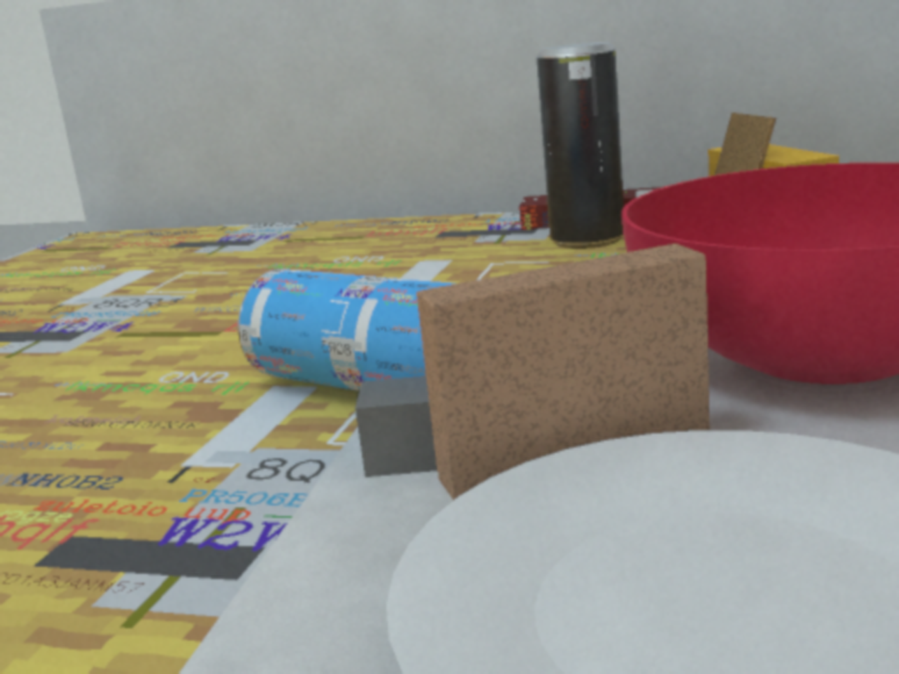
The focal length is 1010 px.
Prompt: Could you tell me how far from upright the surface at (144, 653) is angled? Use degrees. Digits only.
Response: 90

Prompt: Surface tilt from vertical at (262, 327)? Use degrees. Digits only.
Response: 16

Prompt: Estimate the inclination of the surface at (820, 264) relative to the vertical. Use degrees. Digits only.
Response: 2

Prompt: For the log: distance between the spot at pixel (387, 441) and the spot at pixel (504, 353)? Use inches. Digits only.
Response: 2.5

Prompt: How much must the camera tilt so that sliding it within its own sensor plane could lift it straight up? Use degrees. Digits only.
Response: 18

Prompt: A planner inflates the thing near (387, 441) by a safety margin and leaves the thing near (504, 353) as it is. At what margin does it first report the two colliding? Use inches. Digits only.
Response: 0.3

